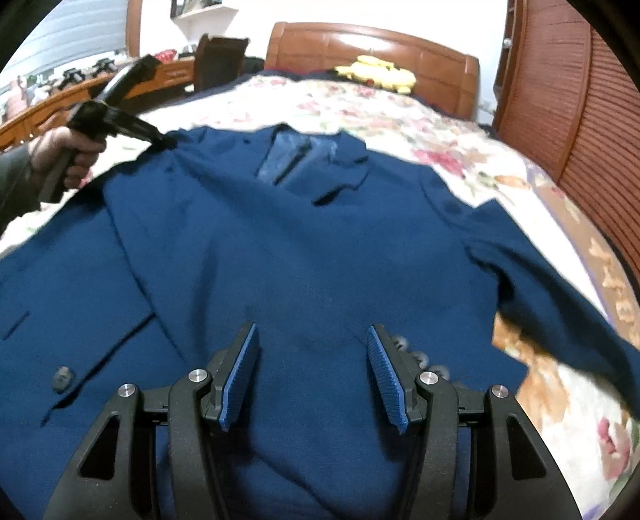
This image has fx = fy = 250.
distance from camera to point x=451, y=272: 0.171 meters
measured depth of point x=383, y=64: 1.146 meters
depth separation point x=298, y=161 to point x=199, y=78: 0.597 meters
